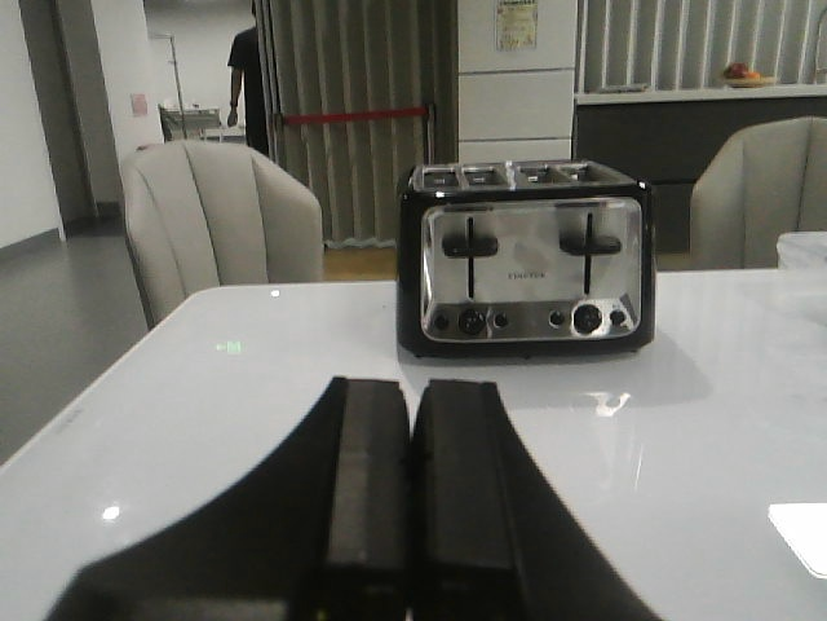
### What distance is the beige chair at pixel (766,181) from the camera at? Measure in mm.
1696

